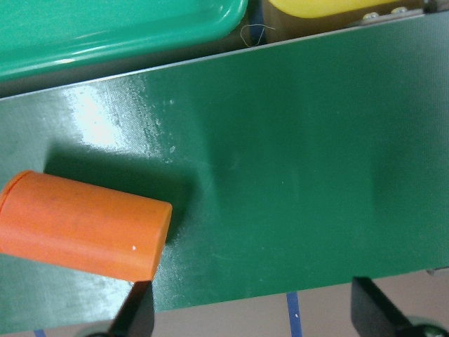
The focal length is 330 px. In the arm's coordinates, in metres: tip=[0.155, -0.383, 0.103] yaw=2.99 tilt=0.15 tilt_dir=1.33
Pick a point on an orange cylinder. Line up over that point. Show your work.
Orange cylinder: pixel (59, 221)
Going straight down, the gripper lands at: (246, 247)
Gap right in the picture: about -0.091 m
Gap up in the picture: about 0.035 m
Picture right, in the arm's axes = (cos(yaw), sin(yaw)) = (cos(2.99), sin(2.99)) = (-0.989, 0.151)
Picture up, in the arm's axes = (-sin(yaw), cos(yaw)) = (-0.151, -0.989)
Move = gap right * picture right + gap up * picture up = -0.091 * (-0.989, 0.151) + 0.035 * (-0.151, -0.989) = (0.085, -0.048) m
New position = tip + move = (0.155, -0.383) + (0.085, -0.048) = (0.240, -0.431) m
Length of the move = sqrt(0.085^2 + (-0.048)^2) = 0.098 m
Lined up to begin with (within 0.02 m)? 0.098 >= 0.02, so no
